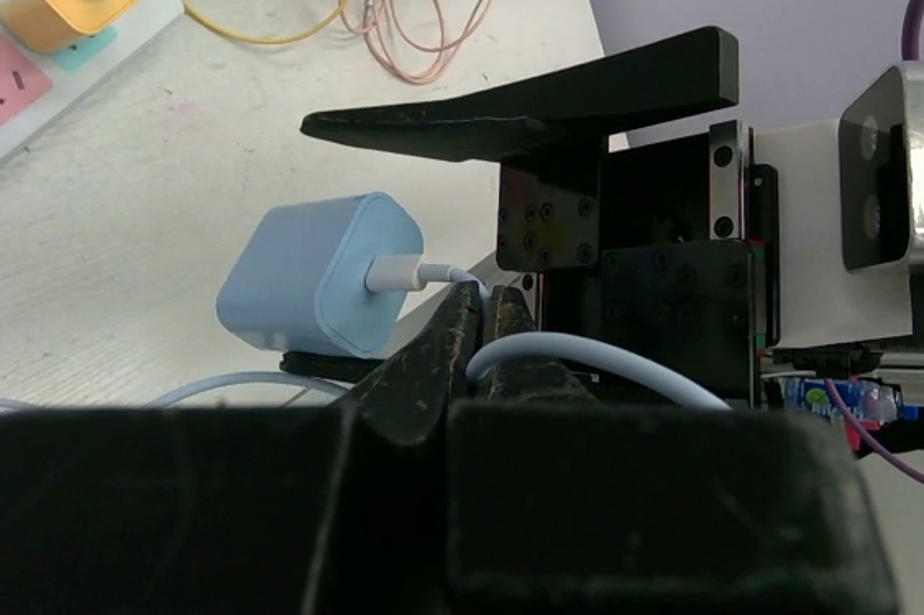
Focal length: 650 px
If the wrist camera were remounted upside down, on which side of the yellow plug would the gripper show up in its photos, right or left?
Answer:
left
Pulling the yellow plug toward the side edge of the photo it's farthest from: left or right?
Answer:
right
